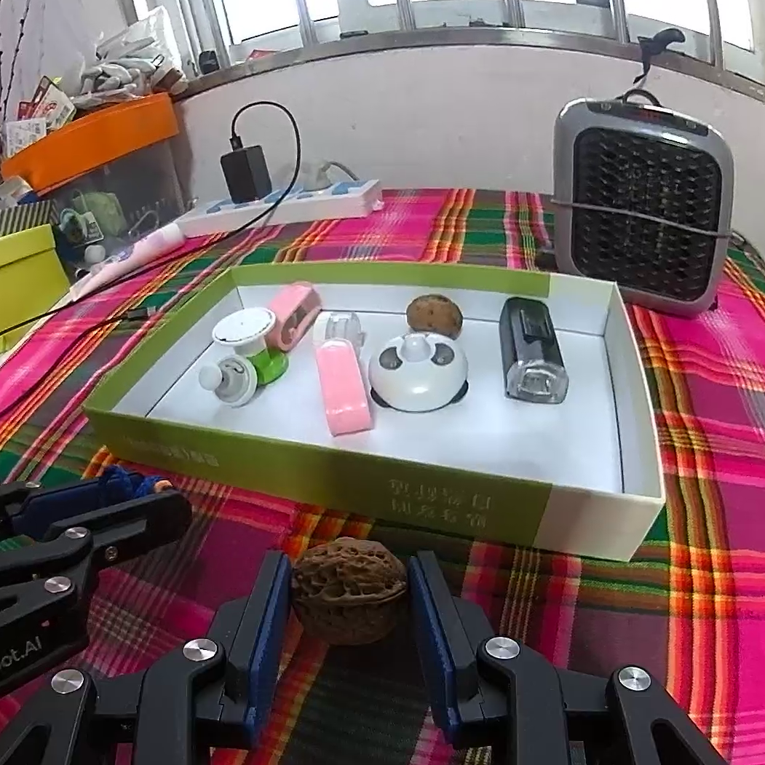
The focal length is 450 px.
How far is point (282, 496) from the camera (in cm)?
17.2
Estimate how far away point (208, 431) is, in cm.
15.8
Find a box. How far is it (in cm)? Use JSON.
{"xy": [491, 440], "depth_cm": 18.0}
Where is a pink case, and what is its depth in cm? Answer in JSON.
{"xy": [341, 378], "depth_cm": 18.8}
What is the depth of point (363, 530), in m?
0.159
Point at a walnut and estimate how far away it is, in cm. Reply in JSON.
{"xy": [430, 312], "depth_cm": 21.6}
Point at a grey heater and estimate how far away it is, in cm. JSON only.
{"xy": [640, 175], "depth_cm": 17.4}
